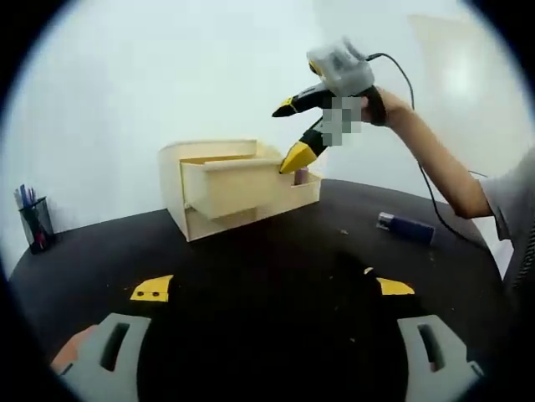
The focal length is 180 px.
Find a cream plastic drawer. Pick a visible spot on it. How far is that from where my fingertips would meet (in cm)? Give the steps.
Where the fingertips would meet: pixel (268, 269), depth ≈ 12.4 cm
Cream plastic drawer: pixel (220, 188), depth ≈ 18.5 cm
Forward = object depth - fingertip depth = 18.5 - 12.4 = 6.1 cm
Right of the fingertips ≈ -5.2 cm
Down from the fingertips ≈ -6.4 cm
Straight-line distance = √(forward² + right² + down²) = √(6.1² + (-5.2)² + (-6.4)²) = 10.3 cm
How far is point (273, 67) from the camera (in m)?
0.50
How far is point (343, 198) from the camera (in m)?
0.49
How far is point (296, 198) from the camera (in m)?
0.39
